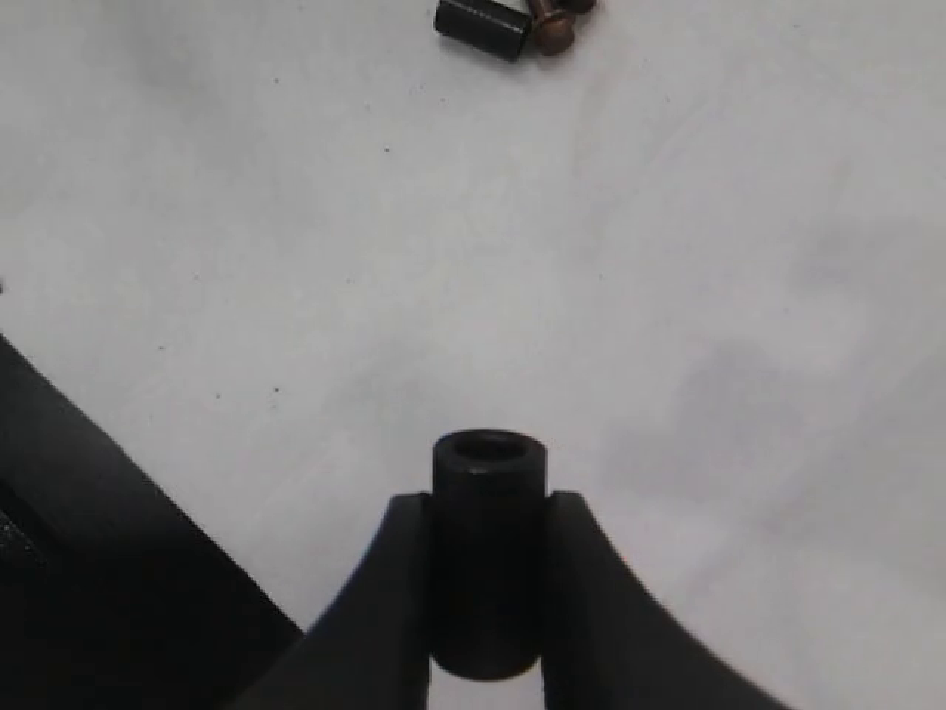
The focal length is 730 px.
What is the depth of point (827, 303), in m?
0.29
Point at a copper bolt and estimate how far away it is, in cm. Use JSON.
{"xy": [553, 25], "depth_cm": 27.5}
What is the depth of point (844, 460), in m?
0.29
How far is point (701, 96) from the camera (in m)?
0.29
